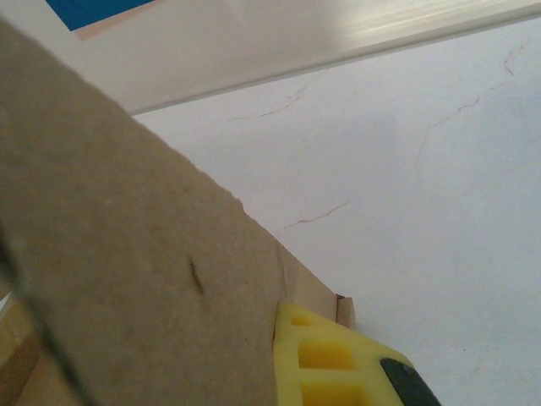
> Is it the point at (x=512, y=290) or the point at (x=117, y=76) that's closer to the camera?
The point at (x=512, y=290)
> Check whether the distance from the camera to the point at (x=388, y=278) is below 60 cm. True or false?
True
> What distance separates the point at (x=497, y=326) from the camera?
20.9 cm
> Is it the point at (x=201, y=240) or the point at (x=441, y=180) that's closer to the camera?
The point at (x=201, y=240)
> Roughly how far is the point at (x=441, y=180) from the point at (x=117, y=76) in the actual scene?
47.7 cm
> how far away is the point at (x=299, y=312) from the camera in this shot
8.5 cm
